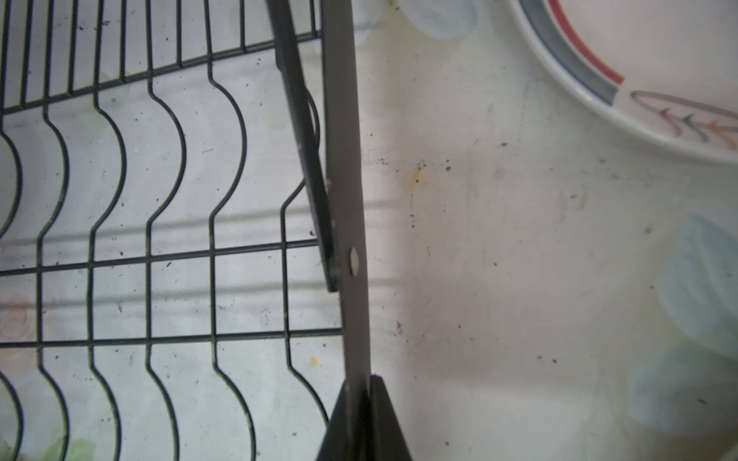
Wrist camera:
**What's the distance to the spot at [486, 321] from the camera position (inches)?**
4.7

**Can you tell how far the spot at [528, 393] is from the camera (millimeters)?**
114

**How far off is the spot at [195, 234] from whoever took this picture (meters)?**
0.145

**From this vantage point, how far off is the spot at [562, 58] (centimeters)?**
10.2

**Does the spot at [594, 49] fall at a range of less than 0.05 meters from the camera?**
No

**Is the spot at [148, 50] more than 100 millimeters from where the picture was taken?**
Yes

